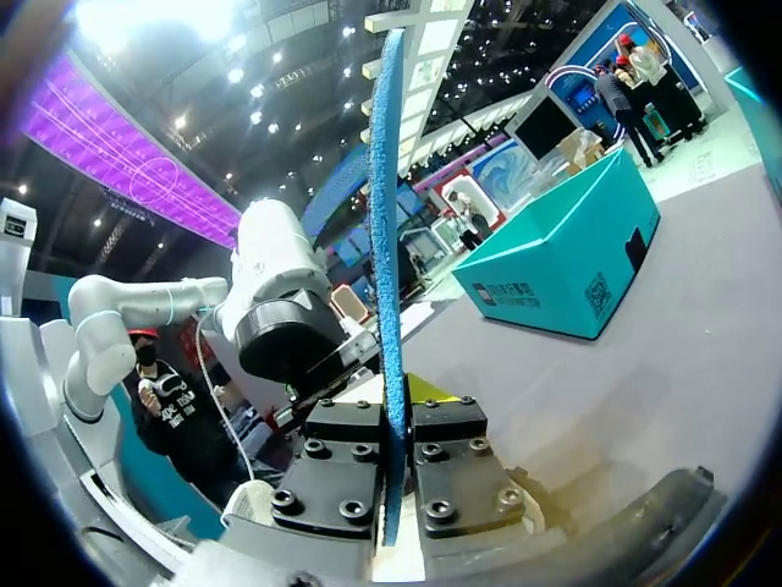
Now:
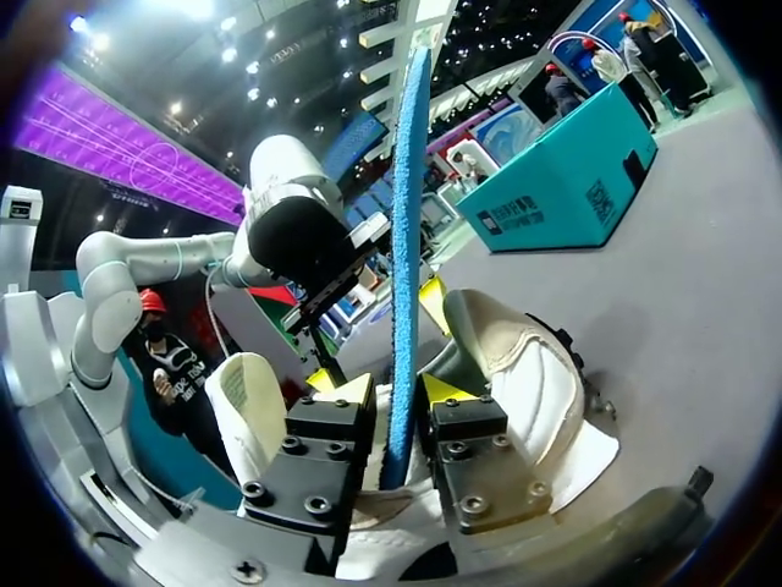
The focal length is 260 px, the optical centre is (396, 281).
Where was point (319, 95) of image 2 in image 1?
[320, 124]
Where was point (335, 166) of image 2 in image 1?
[331, 197]
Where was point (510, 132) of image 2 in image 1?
[505, 168]
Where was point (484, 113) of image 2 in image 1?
[480, 148]
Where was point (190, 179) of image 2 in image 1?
[188, 197]
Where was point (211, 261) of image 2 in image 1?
[202, 306]
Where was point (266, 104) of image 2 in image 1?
[268, 129]
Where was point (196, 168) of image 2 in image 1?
[194, 187]
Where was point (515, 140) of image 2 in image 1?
[510, 176]
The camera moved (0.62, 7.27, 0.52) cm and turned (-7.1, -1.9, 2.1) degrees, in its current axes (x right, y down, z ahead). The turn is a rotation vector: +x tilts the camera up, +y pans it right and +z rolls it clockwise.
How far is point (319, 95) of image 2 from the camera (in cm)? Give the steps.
Same point in image 1: (320, 124)
Lens distortion: too large to triangulate
Depth by eye: about 560.4 cm
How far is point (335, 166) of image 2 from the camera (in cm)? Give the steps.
Same point in image 1: (331, 197)
Lens distortion: too large to triangulate
Depth by eye: about 728.6 cm
